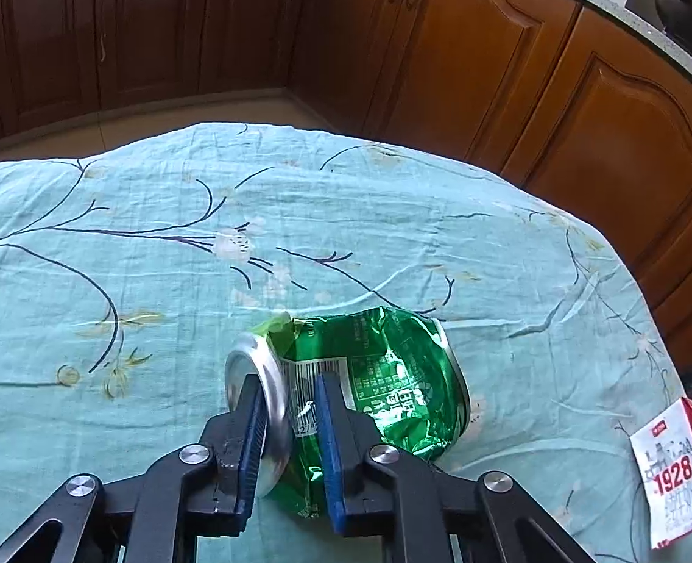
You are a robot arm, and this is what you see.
Prompt: Need to know the nearer one: point 550,426 or point 39,301.
Response: point 39,301

Prompt: What distance is point 476,86 from the camera at?
Response: ~752 mm

Prompt: Let me know the depth of point 144,287.
Response: ~156 mm

Prompt: how far apart point 547,485 and point 144,287
Response: ~223 mm

Prompt: If I'm looking through this camera, how far away is point 30,550?
Response: ~36 mm

Prompt: I want to know how far point 547,485 is from the camera.
Response: ~152 mm

